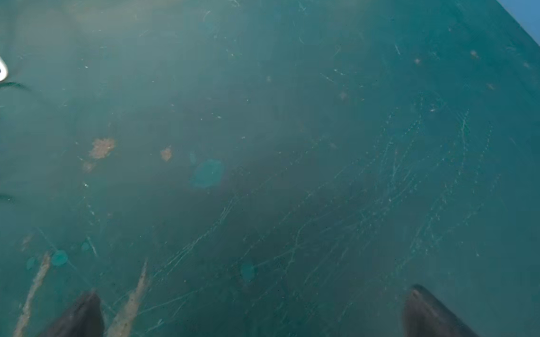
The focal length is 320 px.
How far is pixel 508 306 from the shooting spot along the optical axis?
0.165 meters

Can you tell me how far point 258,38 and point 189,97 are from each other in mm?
67

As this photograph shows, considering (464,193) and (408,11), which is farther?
(408,11)

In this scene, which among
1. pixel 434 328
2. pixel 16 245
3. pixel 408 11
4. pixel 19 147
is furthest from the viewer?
pixel 408 11

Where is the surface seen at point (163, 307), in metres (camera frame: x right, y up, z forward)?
(-0.052, -0.062, 0.159)

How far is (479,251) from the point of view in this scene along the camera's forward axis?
0.174 meters

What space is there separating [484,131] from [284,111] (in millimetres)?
119

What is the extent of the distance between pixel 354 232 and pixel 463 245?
54 mm

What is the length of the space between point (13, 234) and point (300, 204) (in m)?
0.157

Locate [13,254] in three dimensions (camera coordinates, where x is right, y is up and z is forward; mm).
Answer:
(-136, -42, 165)

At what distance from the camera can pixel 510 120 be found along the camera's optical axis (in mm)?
203

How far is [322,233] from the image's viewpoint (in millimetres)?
175

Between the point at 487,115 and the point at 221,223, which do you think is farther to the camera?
the point at 487,115

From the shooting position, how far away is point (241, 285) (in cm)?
16.4

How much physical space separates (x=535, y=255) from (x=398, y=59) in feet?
0.414

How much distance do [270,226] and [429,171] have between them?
94mm

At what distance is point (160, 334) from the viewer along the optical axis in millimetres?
156

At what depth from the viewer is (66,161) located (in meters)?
0.185

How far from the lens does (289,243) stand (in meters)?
0.172

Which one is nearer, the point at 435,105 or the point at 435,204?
the point at 435,204

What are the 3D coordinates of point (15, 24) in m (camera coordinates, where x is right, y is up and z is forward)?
(-0.202, 0.106, 0.226)

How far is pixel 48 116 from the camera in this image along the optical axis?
19.6 cm

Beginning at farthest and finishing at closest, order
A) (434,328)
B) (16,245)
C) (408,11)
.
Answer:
(408,11)
(16,245)
(434,328)
